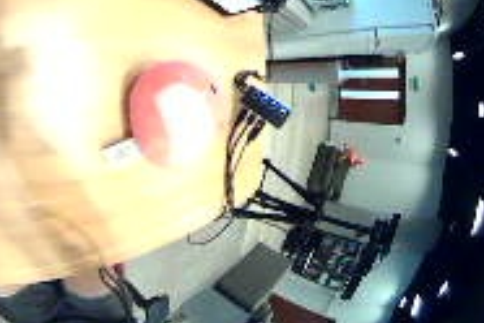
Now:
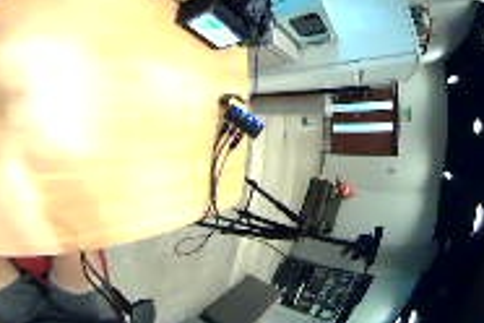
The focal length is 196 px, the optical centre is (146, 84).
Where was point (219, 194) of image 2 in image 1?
[236, 189]
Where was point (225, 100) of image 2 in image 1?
[240, 79]
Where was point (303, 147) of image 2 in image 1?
[311, 112]
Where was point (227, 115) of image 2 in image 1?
[245, 100]
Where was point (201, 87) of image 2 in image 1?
[213, 64]
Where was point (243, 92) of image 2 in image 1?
[261, 68]
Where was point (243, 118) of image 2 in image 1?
[264, 104]
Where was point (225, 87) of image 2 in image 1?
[240, 63]
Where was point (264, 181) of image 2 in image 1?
[273, 149]
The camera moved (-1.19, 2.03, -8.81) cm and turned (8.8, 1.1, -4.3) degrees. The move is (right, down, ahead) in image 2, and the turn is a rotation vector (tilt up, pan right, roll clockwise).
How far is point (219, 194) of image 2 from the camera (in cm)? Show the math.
Match in image 1: (236, 189)
Lens distortion: too large to triangulate
Depth ≈ 42.1 cm
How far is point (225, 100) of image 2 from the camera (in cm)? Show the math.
Match in image 1: (240, 79)
Lens distortion: too large to triangulate
Depth ≈ 43.9 cm
